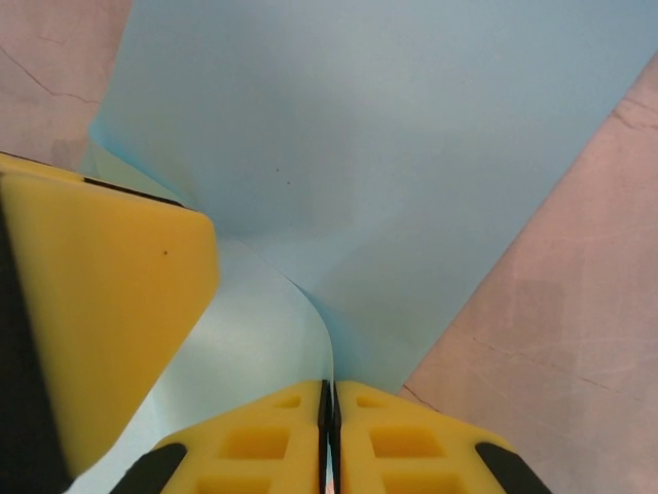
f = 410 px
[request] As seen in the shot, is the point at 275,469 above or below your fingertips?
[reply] Below.
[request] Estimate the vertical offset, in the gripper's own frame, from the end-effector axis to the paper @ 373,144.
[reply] Up 2.2in.
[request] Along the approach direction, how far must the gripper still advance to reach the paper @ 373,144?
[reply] 0.5in.
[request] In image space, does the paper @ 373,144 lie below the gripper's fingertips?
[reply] No.
